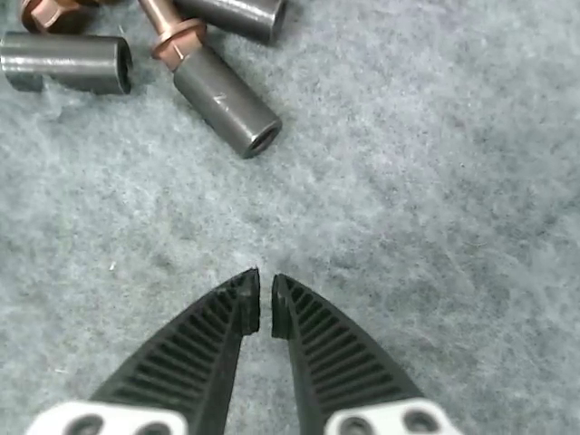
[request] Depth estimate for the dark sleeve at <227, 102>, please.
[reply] 0.126 m
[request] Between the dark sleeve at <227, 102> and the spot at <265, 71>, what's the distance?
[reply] 0.026 m
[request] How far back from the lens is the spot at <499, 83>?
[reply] 0.149 m
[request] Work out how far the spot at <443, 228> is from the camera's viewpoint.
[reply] 0.142 m
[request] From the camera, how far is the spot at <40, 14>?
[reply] 0.128 m
